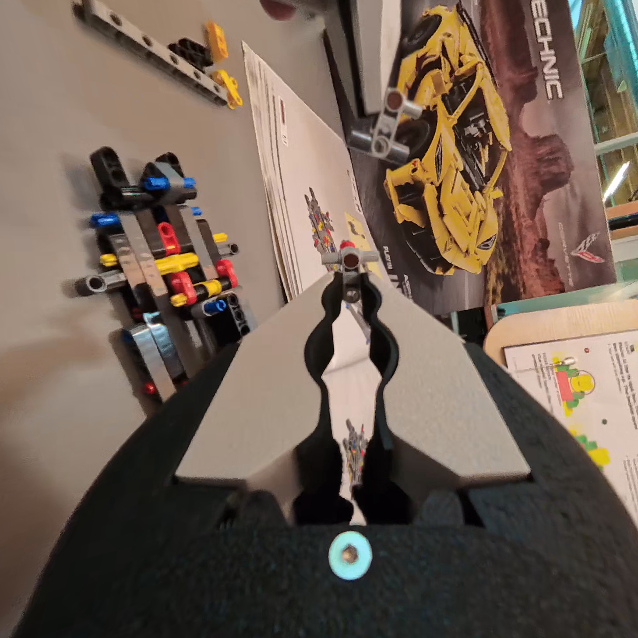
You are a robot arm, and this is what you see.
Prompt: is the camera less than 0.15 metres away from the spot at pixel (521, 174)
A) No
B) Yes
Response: A)

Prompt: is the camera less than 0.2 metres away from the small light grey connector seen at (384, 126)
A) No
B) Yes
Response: B)

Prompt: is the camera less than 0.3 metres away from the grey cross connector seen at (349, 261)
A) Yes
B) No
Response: A)

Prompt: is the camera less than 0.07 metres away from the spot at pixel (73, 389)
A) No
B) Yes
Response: A)

